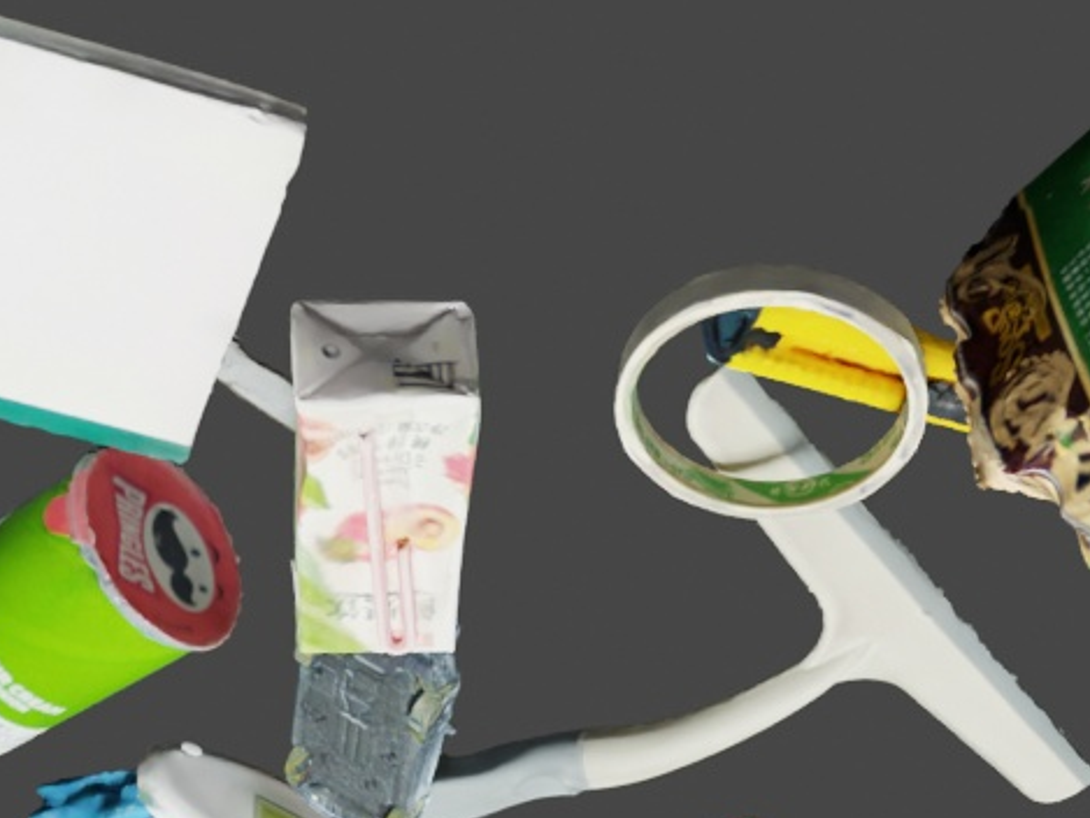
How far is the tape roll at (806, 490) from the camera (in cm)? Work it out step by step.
Opposite edges: (613, 394), (928, 394)
Physical size: about 8.8 cm
Size in pixels = 928 - 613 = 315 px
Focal length: about 2130 px
Distance = focal length * physical size / size in pixels = 2130 * 8.8 / 315 = 59.5 cm
